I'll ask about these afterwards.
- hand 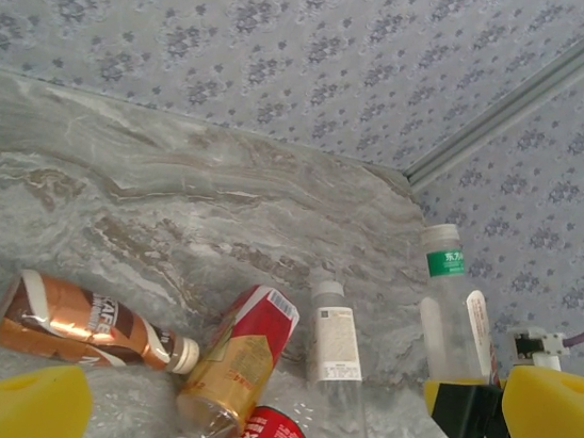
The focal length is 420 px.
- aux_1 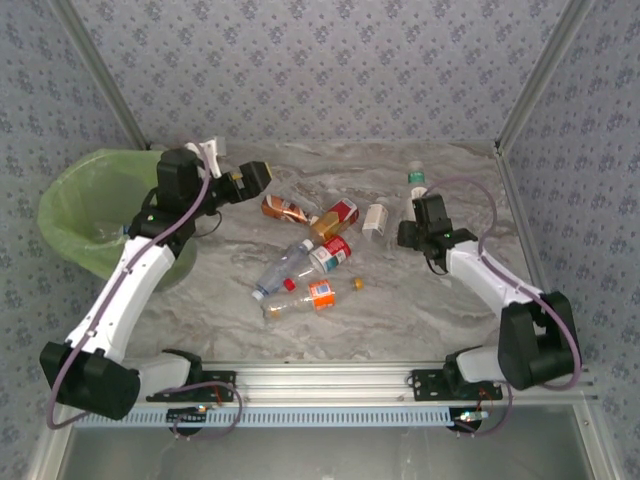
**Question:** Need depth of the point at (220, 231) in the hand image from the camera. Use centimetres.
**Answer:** 52 centimetres

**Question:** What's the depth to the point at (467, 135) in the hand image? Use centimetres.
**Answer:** 85 centimetres

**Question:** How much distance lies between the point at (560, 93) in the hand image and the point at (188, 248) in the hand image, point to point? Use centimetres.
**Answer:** 70 centimetres

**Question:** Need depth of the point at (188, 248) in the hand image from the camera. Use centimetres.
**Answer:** 47 centimetres

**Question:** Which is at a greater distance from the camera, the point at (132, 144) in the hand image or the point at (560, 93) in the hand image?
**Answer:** The point at (560, 93) in the hand image

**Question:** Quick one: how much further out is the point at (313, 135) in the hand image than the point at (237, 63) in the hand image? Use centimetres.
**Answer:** 19 centimetres

